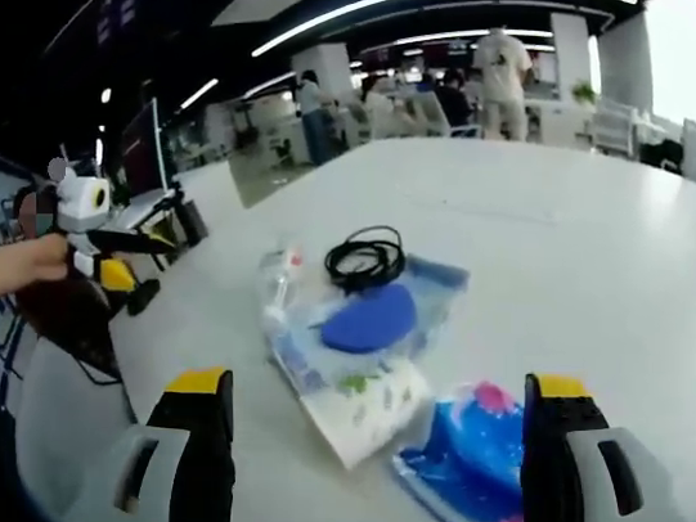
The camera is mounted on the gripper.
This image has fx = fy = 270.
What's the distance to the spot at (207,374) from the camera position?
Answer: The spot at (207,374) sits about 95 mm away.
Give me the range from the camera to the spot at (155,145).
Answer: The camera is 490 mm from the spot at (155,145).
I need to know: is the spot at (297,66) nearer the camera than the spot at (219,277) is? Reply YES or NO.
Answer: NO
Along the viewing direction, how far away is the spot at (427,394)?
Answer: Its depth is about 171 mm.
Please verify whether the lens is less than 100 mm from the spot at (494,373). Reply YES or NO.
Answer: NO
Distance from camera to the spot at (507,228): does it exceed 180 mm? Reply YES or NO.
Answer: YES
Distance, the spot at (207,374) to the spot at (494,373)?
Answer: It comes to 226 mm.
